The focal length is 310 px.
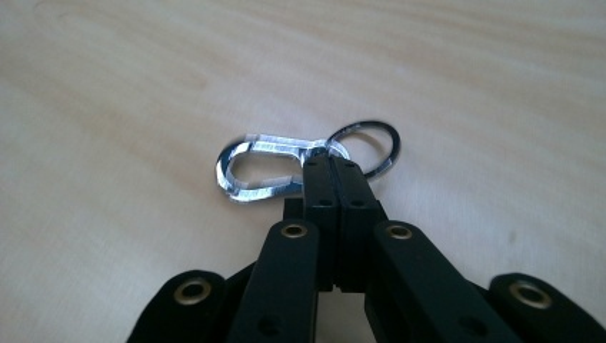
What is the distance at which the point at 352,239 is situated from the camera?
0.252 ft

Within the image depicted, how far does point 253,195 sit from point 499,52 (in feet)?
0.421

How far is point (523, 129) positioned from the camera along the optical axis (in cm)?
12.7

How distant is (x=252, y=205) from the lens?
117 millimetres

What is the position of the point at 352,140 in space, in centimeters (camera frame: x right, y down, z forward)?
(2.1, -1.3, 13.1)

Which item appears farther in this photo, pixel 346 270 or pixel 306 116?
pixel 306 116

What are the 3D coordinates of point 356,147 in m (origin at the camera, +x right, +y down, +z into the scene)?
(0.022, -0.010, 0.127)

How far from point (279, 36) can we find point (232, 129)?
55 millimetres

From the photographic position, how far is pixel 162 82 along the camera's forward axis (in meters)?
0.147

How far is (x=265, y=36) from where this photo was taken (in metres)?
0.155

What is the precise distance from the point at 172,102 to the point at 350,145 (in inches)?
3.31

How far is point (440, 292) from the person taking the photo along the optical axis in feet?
0.176

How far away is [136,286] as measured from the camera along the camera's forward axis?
0.113 m

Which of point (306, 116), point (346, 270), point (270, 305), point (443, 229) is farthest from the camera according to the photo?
point (306, 116)

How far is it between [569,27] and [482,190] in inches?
3.71

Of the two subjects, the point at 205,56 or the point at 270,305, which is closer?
the point at 270,305

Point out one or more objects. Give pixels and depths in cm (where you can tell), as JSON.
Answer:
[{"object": "silver carabiner", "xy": [249, 167], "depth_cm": 13.2}, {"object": "dark key ring", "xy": [375, 146]}]

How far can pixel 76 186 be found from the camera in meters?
0.131
